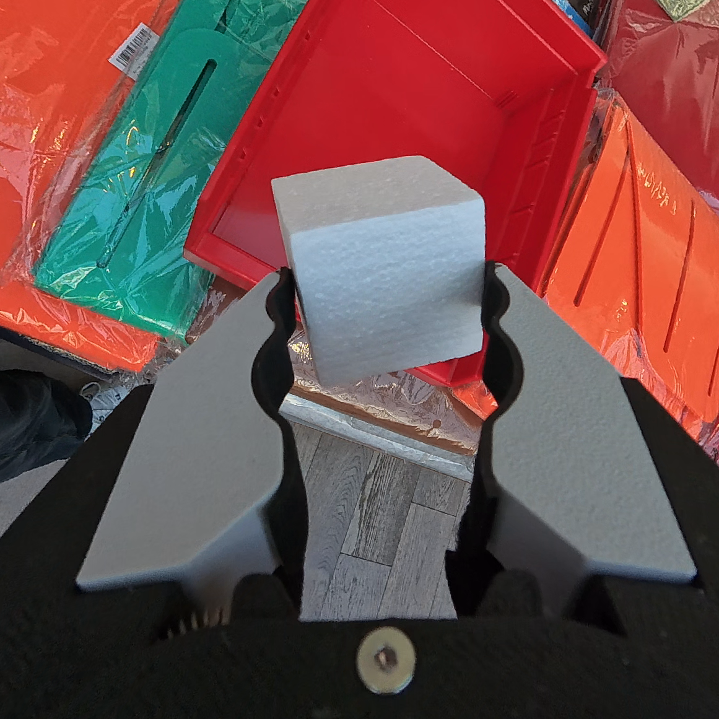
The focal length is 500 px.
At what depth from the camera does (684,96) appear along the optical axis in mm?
544

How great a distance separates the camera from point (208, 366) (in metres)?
0.098

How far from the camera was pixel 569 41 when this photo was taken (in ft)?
1.200

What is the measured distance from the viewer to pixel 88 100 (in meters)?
0.397

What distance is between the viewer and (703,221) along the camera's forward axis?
491 mm

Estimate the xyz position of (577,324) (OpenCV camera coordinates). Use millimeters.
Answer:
(183, -32, 401)

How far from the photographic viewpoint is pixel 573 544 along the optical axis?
65mm

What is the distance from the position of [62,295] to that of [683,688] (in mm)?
407

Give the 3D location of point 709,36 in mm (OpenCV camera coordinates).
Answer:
(447, -415, 566)

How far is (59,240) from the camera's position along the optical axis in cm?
35.6

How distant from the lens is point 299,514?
82 millimetres

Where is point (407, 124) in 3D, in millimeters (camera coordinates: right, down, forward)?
(43, -204, 408)

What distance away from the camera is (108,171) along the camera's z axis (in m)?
0.363
